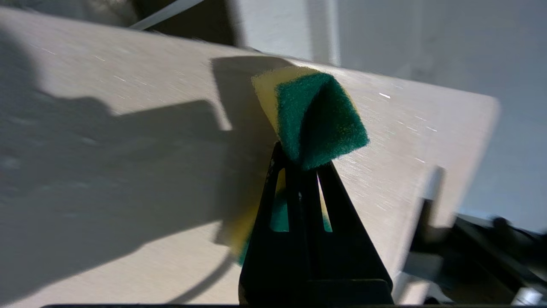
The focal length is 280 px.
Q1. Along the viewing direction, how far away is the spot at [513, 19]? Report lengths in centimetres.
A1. 34.0 centimetres

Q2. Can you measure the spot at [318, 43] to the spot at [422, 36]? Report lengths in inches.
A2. 6.3 inches

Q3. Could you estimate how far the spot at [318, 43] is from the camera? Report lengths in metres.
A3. 0.479 metres

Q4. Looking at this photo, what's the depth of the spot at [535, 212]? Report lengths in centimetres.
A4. 43.2 centimetres

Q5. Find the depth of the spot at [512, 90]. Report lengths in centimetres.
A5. 37.5 centimetres

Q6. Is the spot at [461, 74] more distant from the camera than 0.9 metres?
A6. no

